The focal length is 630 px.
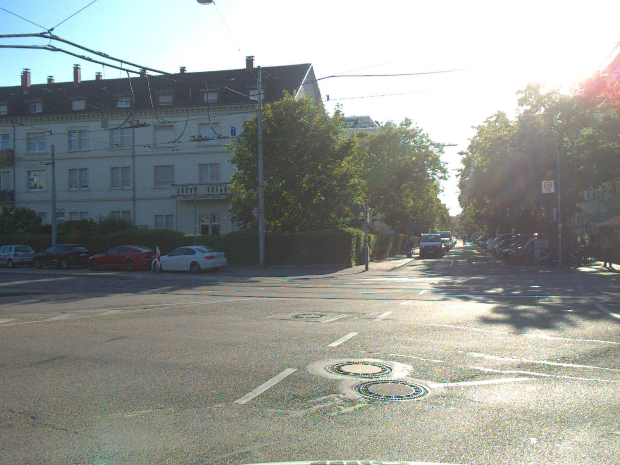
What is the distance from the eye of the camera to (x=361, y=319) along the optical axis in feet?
37.9

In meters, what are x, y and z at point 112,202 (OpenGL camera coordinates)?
(-18.49, 2.68, -59.17)

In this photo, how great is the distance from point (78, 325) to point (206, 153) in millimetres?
47003

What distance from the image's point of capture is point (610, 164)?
3111 cm

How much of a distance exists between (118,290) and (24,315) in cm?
770

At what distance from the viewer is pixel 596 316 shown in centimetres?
1149

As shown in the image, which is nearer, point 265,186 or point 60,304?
point 60,304

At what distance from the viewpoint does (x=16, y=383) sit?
21.3ft

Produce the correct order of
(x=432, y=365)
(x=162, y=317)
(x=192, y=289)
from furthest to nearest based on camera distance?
(x=192, y=289), (x=162, y=317), (x=432, y=365)

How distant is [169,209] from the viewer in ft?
190

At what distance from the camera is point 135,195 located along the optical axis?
2305 inches

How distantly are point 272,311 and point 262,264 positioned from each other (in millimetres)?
21604

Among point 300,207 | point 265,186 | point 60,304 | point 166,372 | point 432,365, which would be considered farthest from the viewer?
point 300,207

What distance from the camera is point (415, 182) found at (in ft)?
229

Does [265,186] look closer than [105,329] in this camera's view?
No

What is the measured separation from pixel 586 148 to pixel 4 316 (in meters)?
29.0

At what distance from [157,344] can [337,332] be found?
2720 millimetres

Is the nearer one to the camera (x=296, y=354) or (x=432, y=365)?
(x=432, y=365)

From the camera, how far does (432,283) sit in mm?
21136

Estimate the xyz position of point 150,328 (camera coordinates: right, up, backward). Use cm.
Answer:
(-261, -149, -1035)

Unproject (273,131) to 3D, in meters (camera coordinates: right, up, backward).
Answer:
(-2.20, 5.89, -38.16)

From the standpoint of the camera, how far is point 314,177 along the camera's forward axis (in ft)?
132

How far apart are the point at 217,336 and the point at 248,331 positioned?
2.36 feet
